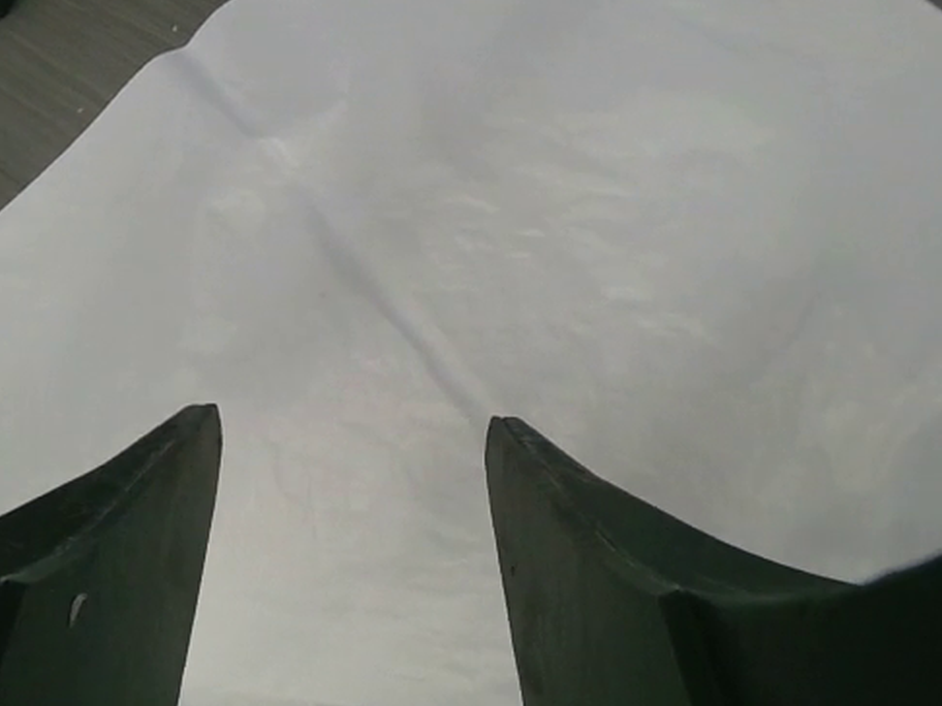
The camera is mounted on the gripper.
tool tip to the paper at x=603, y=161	25.7 centimeters
